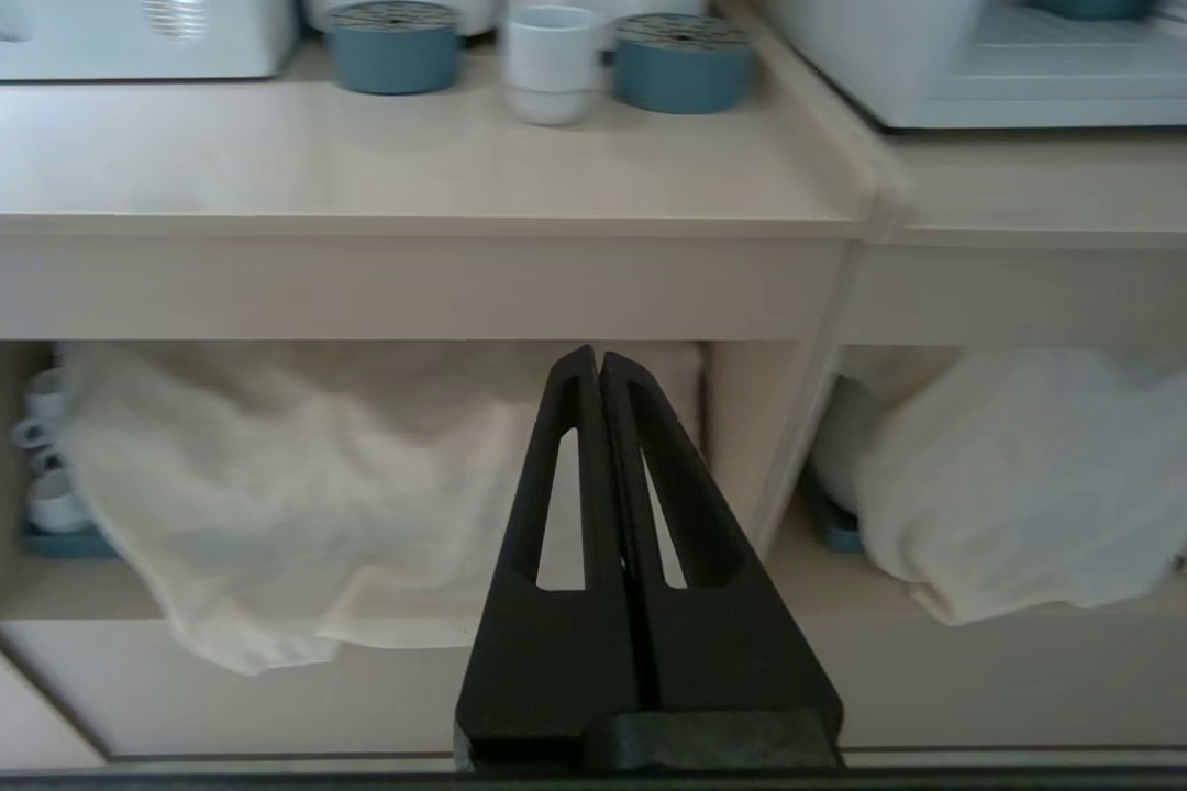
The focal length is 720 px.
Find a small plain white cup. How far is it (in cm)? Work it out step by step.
Position in the image: (550, 63)
Endpoints: (500, 59), (600, 70)
Size in pixels = sqrt((600 - 500)^2 + (70 - 59)^2) = 101 px
True size ≈ 7.7 cm
Depth = focal length * true size / size in pixels = 720 * 7.7 / 101 = 54.9 cm
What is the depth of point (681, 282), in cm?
49.3
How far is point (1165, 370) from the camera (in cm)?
69.4
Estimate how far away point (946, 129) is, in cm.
57.8
